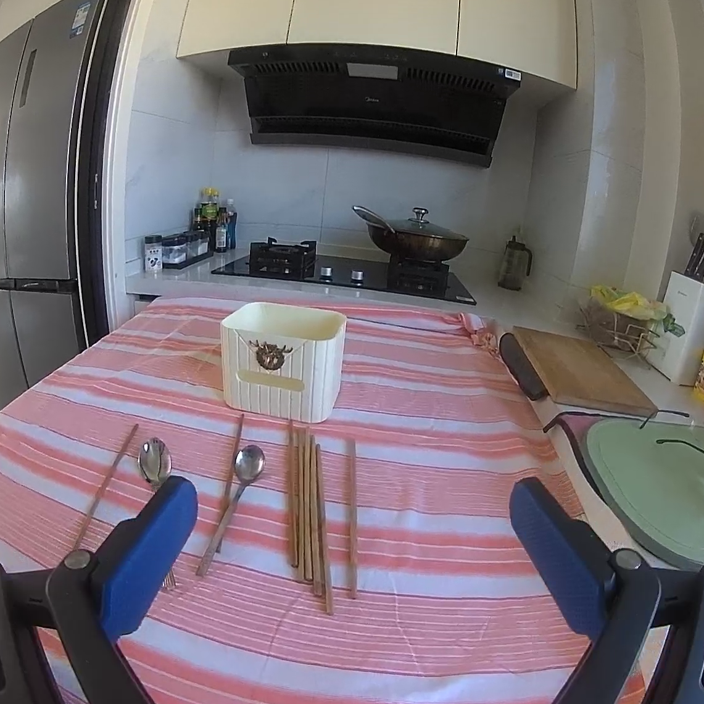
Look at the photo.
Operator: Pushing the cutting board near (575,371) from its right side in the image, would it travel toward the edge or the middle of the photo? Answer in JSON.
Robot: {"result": "the middle"}
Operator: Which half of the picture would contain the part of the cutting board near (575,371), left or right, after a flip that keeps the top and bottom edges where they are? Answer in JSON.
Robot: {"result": "left"}
